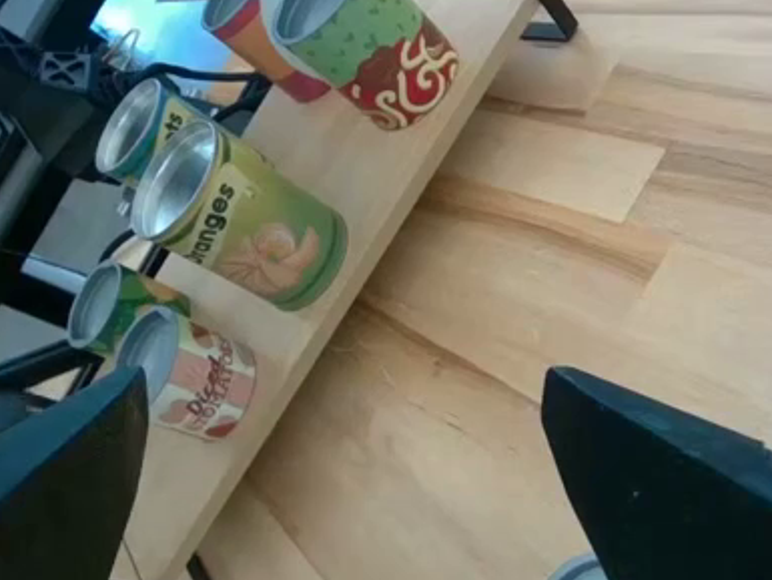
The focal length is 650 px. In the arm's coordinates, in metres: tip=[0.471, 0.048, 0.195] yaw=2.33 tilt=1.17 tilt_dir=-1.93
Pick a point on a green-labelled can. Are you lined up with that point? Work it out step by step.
Green-labelled can: pixel (119, 296)
Where the gripper would land if it went straight down: (738, 568)
Gap right in the picture ≈ -0.261 m
Gap up in the picture ≈ 0.184 m
Picture right, in the arm's axes = (cos(yaw), sin(yaw)) = (cos(2.33), sin(2.33)) = (-0.688, 0.725)
Picture up, in the arm's axes = (-sin(yaw), cos(yaw)) = (-0.725, -0.688)
Move = gap right · picture right + gap up · picture up = -0.261 · (-0.688, 0.725) + 0.184 · (-0.725, -0.688) = (0.046, -0.316) m
New position = tip + move = (0.471, 0.048) + (0.046, -0.316) = (0.517, -0.268) m
Distance to move = √(0.046² + (-0.316)²) = 0.319 m
Lined up (within 0.02 m)? 0.319 ≥ 0.02, so no
